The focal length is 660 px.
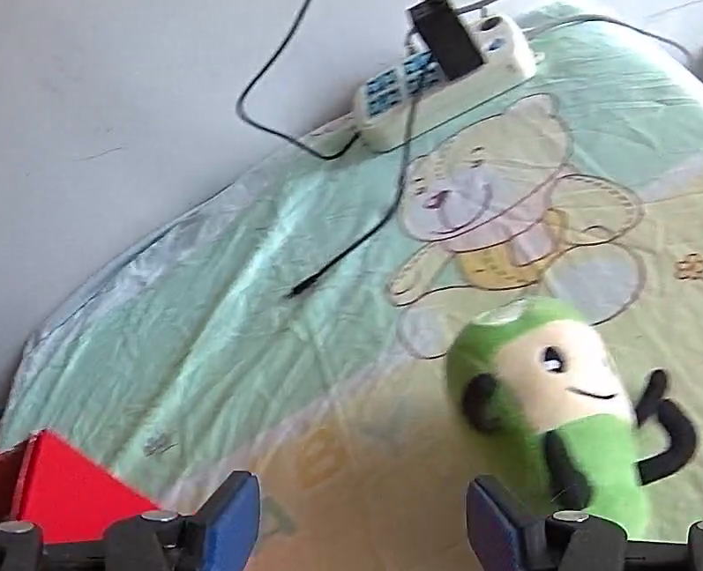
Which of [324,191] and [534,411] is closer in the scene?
[534,411]

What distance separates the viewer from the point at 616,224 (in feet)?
1.205

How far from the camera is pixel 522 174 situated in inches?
17.53

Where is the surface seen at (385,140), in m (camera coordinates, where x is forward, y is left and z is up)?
(0.561, -0.029, 0.126)

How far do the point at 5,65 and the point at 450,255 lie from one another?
485mm

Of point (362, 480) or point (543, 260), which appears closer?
point (362, 480)

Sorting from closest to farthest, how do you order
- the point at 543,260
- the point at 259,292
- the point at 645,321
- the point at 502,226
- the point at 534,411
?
the point at 534,411
the point at 645,321
the point at 543,260
the point at 502,226
the point at 259,292

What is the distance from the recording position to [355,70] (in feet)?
2.075

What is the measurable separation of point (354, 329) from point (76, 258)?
1.440ft

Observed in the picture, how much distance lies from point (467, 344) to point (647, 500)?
10.6 cm

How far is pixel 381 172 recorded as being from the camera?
1.809 feet

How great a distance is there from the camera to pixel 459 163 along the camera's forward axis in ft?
1.634

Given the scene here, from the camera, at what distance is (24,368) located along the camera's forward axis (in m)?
0.719

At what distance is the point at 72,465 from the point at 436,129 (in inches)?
15.28

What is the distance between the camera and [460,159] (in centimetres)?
49.8

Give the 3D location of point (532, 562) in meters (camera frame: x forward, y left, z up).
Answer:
(0.091, -0.027, -0.042)

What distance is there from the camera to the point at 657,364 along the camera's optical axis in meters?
0.293

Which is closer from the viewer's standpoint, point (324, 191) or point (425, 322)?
point (425, 322)

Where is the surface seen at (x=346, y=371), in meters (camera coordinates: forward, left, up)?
(0.414, 0.003, -0.054)

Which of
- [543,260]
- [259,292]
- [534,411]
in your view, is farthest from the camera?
[259,292]

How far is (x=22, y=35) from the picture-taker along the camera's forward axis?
56.2 cm

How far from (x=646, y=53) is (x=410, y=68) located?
0.700 ft

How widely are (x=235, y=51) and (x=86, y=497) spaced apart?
1.461 feet
